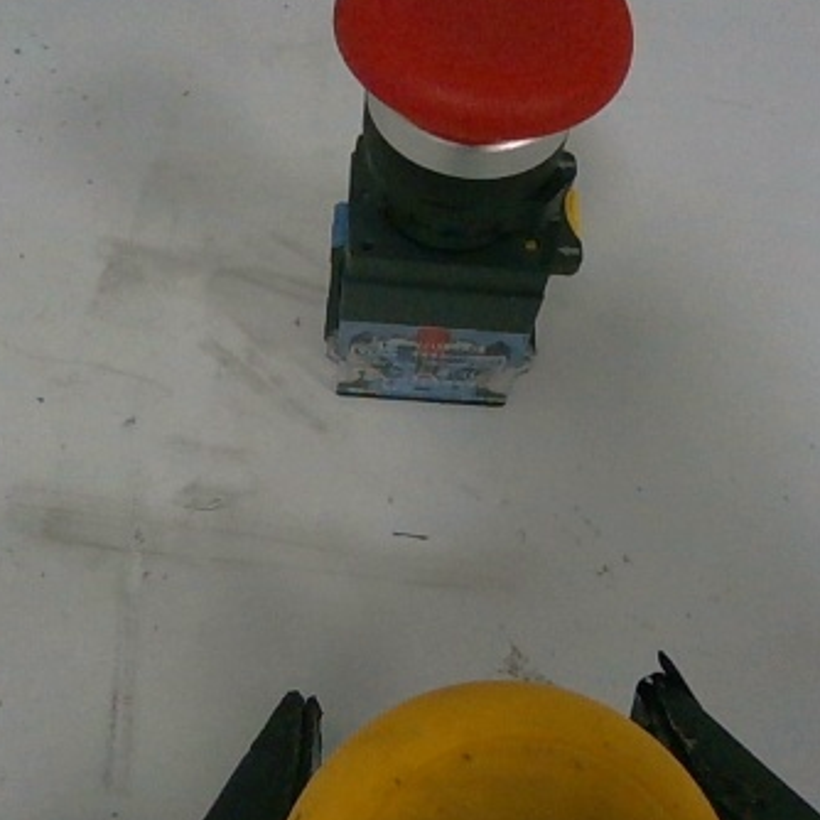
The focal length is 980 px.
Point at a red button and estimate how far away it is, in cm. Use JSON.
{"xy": [482, 20], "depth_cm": 12.0}
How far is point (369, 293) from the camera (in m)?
0.153
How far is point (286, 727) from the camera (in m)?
0.091
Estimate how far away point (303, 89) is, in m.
0.212
